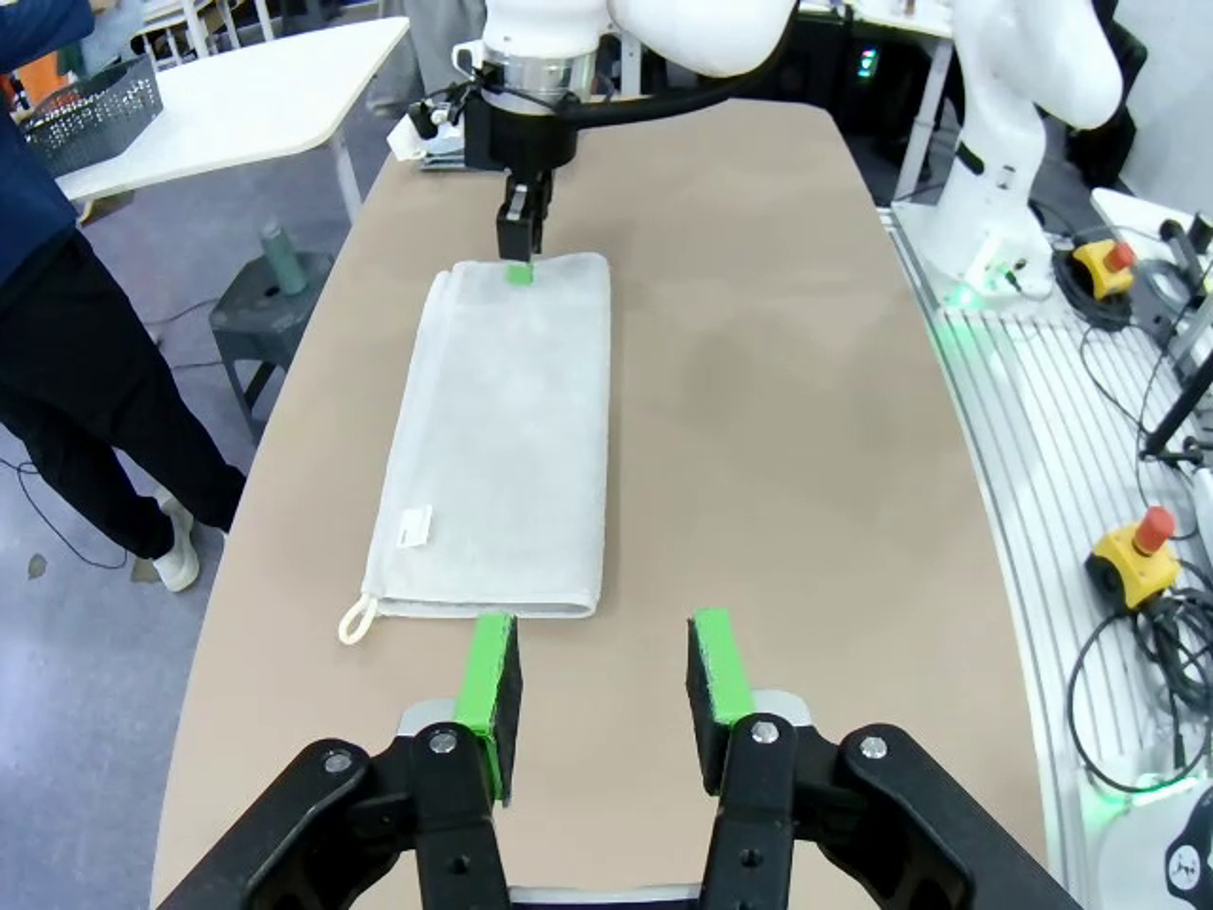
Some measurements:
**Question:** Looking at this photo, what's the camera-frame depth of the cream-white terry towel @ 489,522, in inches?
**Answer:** 19.4in

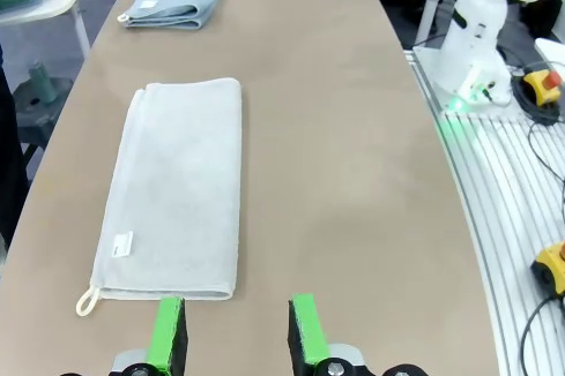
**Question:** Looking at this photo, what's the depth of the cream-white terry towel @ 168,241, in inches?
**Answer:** 19.3in

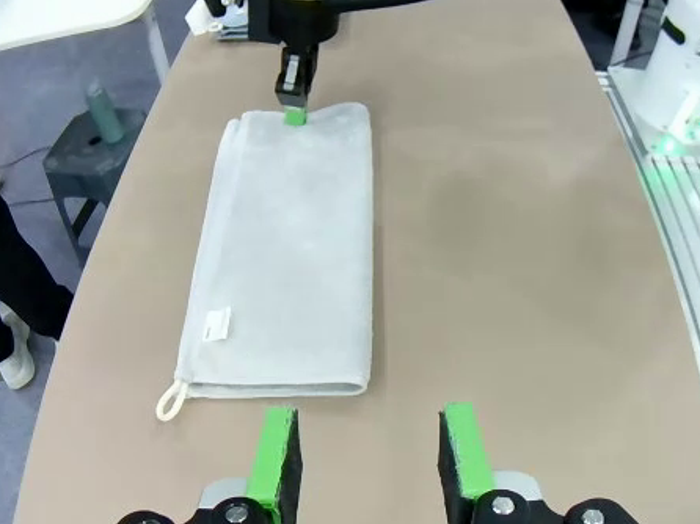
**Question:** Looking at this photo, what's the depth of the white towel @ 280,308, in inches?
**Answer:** 19.9in

